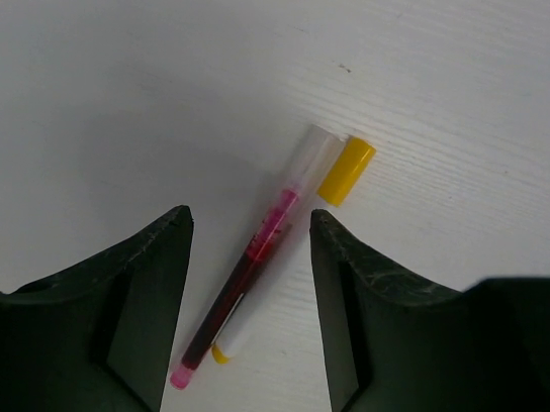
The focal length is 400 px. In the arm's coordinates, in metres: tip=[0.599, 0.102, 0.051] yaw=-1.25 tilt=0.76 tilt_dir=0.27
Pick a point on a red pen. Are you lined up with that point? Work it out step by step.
Red pen: at (250, 262)
Spot straight below the gripper: (249, 202)
Gap right in the picture ~ 0.000 m
Gap up in the picture ~ -0.028 m
Picture right, in the arm's axes = (cos(yaw), sin(yaw)) = (cos(-1.25), sin(-1.25)) = (0.315, -0.949)
Picture up, in the arm's axes = (-sin(yaw), cos(yaw)) = (0.949, 0.315)
Move = gap right * picture right + gap up * picture up = 0.000 * (0.315, -0.949) + (-0.028) * (0.949, 0.315) = (-0.027, -0.009) m
Target = tip + move = (0.599, 0.102) + (-0.027, -0.009) = (0.572, 0.093) m
Length of the move = sqrt((-0.027)**2 + (-0.009)**2) = 0.028 m
Lined up (within 0.02 m)? 0.028 >= 0.02, so no
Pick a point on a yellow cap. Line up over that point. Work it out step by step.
Yellow cap: at (345, 170)
Spot straight below the gripper: (249, 202)
Gap right in the picture ~ 0.042 m
Gap up in the picture ~ 0.015 m
Picture right, in the arm's axes = (cos(yaw), sin(yaw)) = (cos(-1.25), sin(-1.25)) = (0.315, -0.949)
Picture up, in the arm's axes = (-sin(yaw), cos(yaw)) = (0.949, 0.315)
Move = gap right * picture right + gap up * picture up = 0.042 * (0.315, -0.949) + 0.015 * (0.949, 0.315) = (0.027, -0.035) m
Target = tip + move = (0.599, 0.102) + (0.027, -0.035) = (0.626, 0.067) m
Length of the move = sqrt(0.027**2 + (-0.035)**2) = 0.044 m
Lined up before moving (within 0.02 m)? 0.044 >= 0.02, so no
